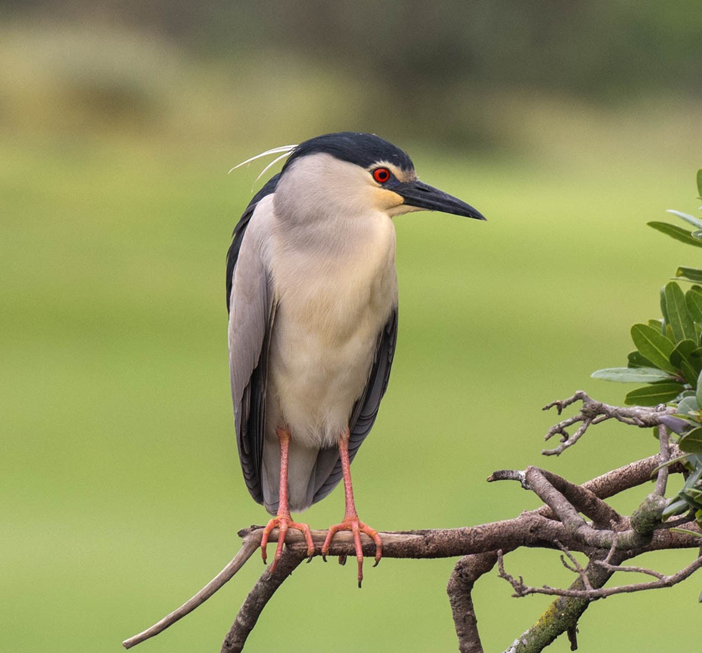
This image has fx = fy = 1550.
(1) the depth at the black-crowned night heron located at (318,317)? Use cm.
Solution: 122.9 cm.
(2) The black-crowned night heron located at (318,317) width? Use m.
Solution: 0.135 m.
